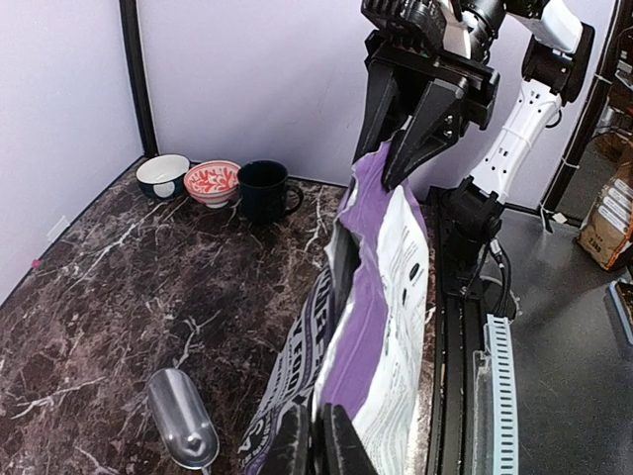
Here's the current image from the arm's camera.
1. Determine whether the point at x=518, y=405 is positioned at a distance of less than 0.2 meters from the camera. Reply YES or NO.
NO
2. What's the length of the vector from the point at x=488, y=271 to the point at x=518, y=405 (m)?
around 0.249 meters
3. Depth estimate for the point at x=31, y=396, please. Report lengths in m.
around 0.329 meters
